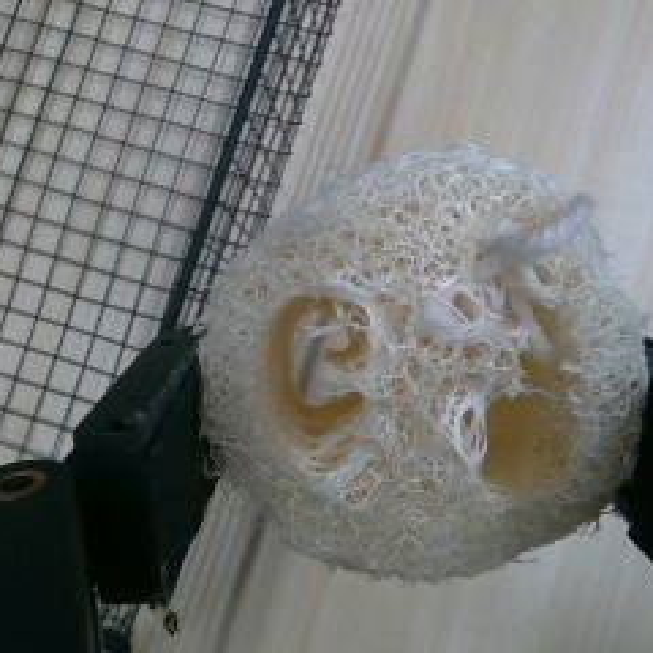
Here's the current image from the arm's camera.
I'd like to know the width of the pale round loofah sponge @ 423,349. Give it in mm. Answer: 60 mm.
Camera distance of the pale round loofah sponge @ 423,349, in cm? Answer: 7.8 cm.
